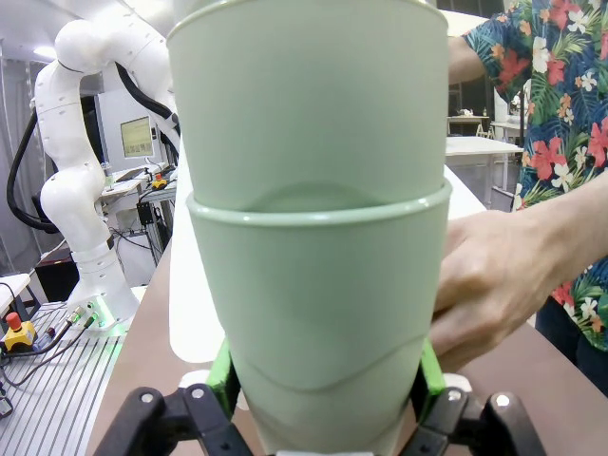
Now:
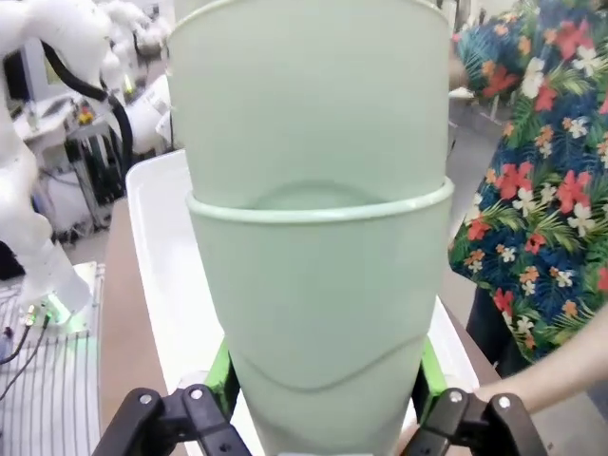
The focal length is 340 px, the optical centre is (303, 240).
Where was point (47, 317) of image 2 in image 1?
[91, 319]
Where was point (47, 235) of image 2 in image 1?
[105, 238]
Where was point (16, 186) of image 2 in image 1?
[83, 183]
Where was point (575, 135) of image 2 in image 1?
[588, 88]
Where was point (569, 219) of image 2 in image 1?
[605, 169]
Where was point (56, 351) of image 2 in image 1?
[93, 352]
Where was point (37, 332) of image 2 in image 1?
[78, 331]
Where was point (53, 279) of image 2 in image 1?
[104, 282]
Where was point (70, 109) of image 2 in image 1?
[145, 177]
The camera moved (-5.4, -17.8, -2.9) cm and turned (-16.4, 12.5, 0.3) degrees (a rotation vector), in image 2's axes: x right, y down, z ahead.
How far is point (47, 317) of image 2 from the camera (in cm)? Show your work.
Same point in image 1: (91, 319)
Lens distortion: too large to triangulate
Estimated depth ≈ 63.6 cm
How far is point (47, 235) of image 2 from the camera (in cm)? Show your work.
Same point in image 1: (105, 238)
Lens distortion: too large to triangulate
Estimated depth ≈ 60.4 cm
